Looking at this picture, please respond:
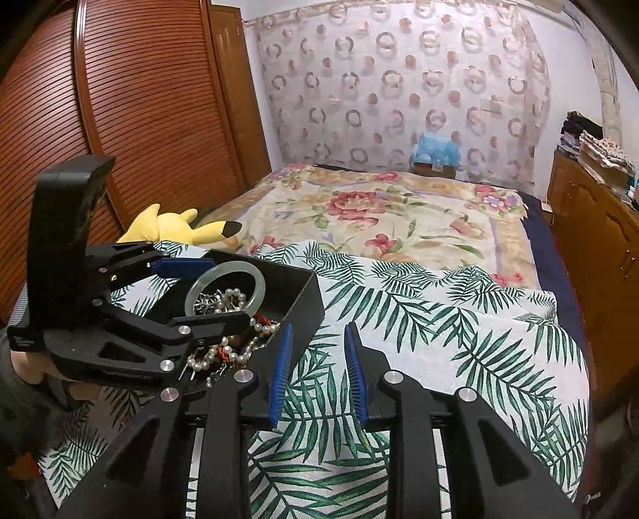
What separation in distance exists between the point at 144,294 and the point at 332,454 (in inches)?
12.93

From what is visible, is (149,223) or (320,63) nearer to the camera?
(149,223)

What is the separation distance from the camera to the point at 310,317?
0.640 ft

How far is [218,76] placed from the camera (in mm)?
903

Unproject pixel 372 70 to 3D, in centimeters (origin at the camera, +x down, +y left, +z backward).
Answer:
(-145.4, -39.7, -133.5)

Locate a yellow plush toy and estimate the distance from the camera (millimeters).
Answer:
(167, 228), 631 millimeters

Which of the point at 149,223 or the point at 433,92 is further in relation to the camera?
the point at 433,92

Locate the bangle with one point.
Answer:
(260, 287)

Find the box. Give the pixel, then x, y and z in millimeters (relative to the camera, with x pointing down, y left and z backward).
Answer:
(303,295), at (19, 10, -177)

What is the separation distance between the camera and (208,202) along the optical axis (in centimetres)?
111.8

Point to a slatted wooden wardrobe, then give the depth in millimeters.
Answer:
(139, 120), 655 millimeters

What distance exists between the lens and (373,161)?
71.97 inches

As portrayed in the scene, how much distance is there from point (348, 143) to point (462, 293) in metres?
1.766

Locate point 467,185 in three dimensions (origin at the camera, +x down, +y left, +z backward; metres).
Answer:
(-0.419, -0.739, -1.010)

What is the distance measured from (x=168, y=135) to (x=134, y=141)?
0.174 metres

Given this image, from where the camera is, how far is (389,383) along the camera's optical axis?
0.075m

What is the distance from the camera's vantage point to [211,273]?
201 millimetres

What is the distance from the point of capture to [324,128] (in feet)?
5.940

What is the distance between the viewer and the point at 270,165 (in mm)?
2250

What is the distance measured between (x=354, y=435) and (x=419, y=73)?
1.962m

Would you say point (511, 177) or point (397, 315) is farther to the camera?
point (511, 177)

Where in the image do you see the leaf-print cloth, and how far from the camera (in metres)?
(419, 319), 0.204 metres

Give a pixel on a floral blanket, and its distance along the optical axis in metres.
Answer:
(380, 207), 0.958 metres
